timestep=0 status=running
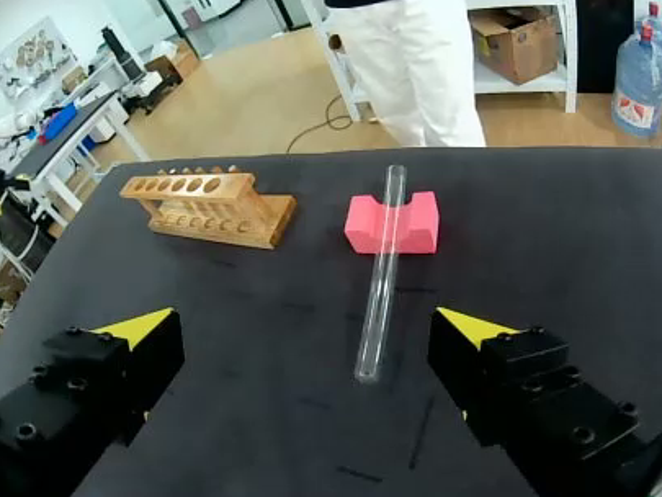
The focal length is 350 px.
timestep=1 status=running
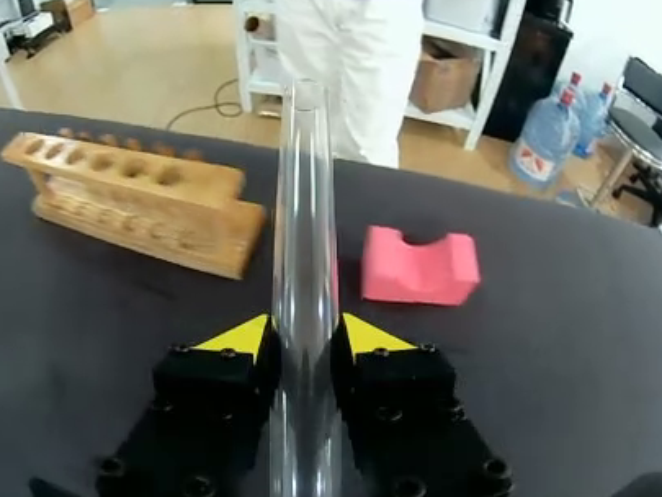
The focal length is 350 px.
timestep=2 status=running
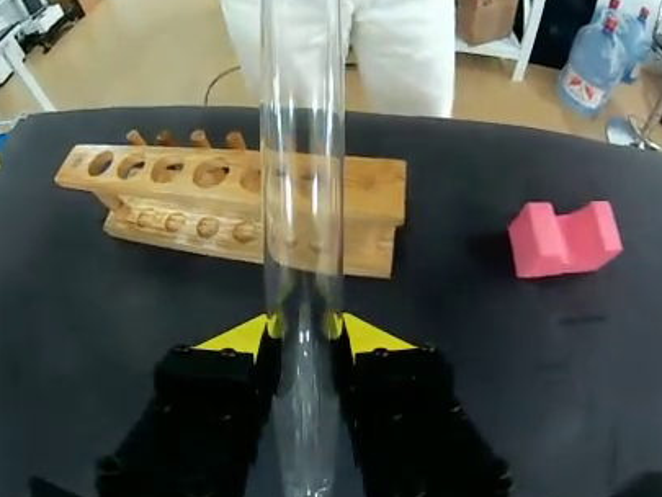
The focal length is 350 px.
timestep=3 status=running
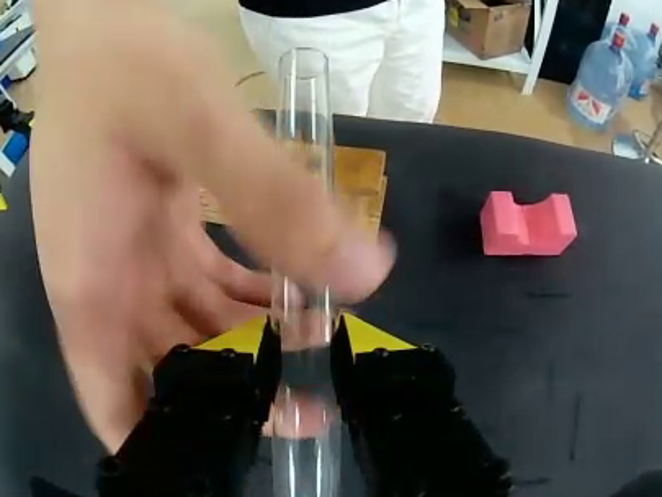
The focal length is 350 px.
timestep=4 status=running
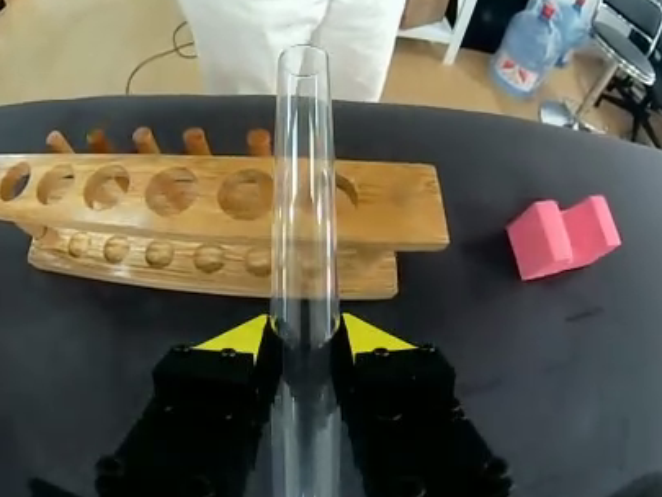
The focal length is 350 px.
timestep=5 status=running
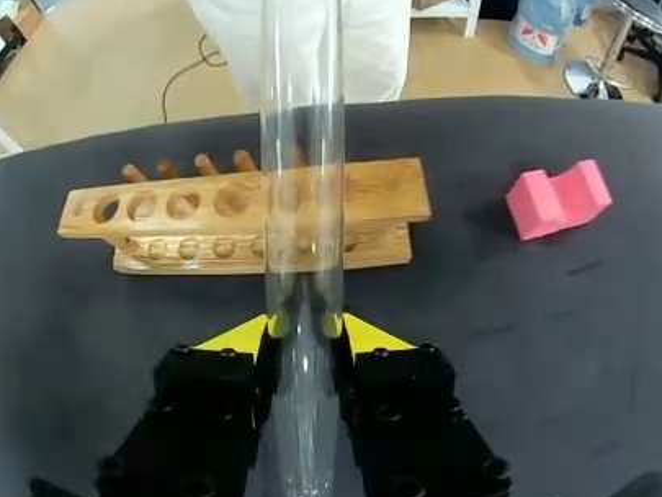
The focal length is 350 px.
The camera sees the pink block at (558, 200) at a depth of twenty-three centimetres.
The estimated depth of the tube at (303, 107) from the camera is eight centimetres.
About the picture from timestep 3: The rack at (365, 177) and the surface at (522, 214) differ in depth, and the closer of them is the rack at (365, 177).
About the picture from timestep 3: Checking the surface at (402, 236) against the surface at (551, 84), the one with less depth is the surface at (402, 236).
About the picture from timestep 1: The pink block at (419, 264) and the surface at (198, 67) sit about two hundred sixteen centimetres from each other.
